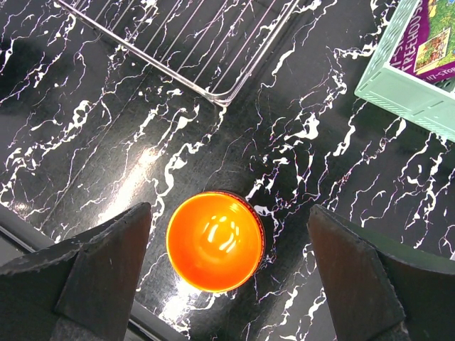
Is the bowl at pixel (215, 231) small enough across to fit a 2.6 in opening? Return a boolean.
False
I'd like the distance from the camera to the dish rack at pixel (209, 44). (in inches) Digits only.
16.7
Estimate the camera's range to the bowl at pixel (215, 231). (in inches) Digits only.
13.5
